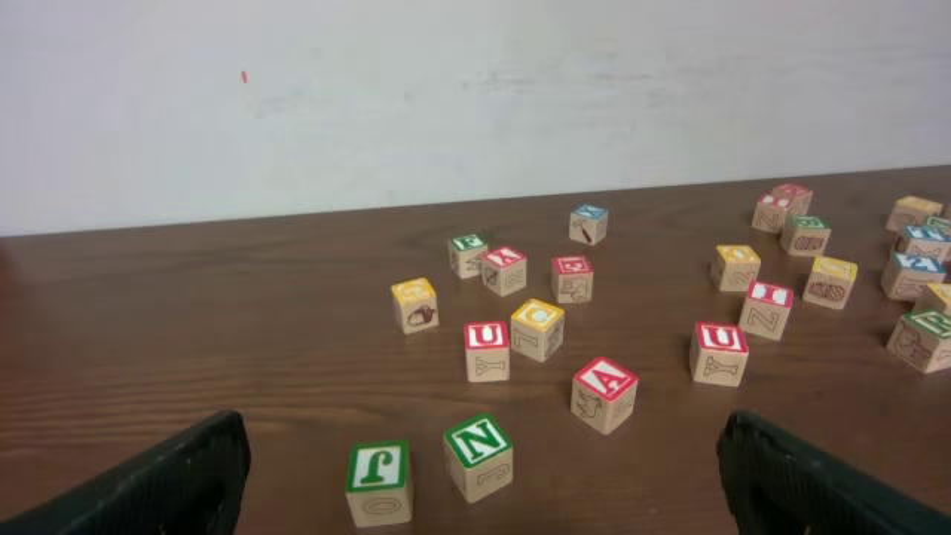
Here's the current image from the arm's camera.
When painting this scene from back to front, would the green-faced cube located at (477, 445) be painted after the yellow-faced cube located at (734, 268)?
=> yes
Where should a robot be, right or left of the yellow-faced cube located at (734, 268), to pull it away from the side edge of the picture it's nearest?
=> left
With view-space z negative in front of the camera, would the green-faced cube located at (477, 445) or the yellow-faced cube located at (734, 268) have a z of greater magnitude? Answer the yellow-faced cube located at (734, 268) or the green-faced cube located at (477, 445).
=> the yellow-faced cube
If this photo were mirrored horizontally, which would appear on the left, the green-faced cube located at (477, 445) or the green-bordered airplane cube located at (919, 342)?
=> the green-bordered airplane cube
If the arm must grab whichever item is horizontally nearer the left edge of the image, which does it take, the green-faced cube located at (477, 445) or the green-bordered airplane cube located at (919, 342)?
=> the green-faced cube
Would pushing the yellow-faced cube located at (734, 268) toward the gripper mean moving it leftward in the camera's view?
=> yes
